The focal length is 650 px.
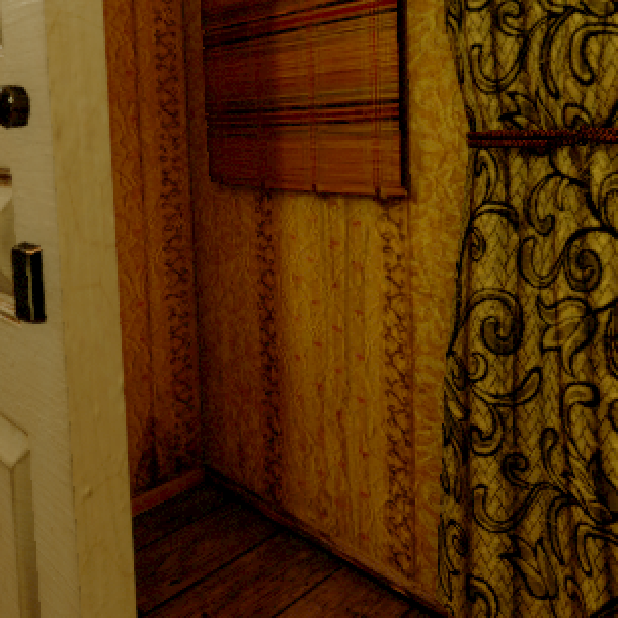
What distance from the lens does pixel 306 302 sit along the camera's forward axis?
1820mm

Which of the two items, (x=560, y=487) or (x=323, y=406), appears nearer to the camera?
(x=560, y=487)

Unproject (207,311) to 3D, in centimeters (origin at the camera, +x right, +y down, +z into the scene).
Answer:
(-32, -1, 219)

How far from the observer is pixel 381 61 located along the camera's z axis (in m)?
1.40

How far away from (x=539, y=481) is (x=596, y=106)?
2.35ft

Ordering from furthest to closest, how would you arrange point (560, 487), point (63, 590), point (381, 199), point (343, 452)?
point (343, 452)
point (381, 199)
point (560, 487)
point (63, 590)

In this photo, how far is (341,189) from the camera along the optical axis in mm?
1588

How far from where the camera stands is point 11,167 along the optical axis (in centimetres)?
88

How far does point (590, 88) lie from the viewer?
1.00 m

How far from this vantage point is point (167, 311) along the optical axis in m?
2.16

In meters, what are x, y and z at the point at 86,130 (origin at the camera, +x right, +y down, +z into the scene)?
(-0.27, -0.22, 0.79)

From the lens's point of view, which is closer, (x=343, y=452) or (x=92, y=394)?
(x=92, y=394)

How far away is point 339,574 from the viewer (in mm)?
1900

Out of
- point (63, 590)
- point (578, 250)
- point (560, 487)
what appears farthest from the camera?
point (560, 487)

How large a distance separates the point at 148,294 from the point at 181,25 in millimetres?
859

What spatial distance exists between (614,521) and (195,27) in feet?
5.59

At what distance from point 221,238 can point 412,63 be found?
0.90 metres

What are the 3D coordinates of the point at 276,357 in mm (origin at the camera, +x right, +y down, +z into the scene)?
(-87, 124, 1969)

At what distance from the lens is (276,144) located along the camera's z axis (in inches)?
68.1

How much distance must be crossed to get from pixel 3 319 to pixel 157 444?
1.31m

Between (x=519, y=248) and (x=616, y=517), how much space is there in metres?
0.48

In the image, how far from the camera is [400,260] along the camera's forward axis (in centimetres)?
154

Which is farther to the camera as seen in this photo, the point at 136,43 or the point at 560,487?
the point at 136,43
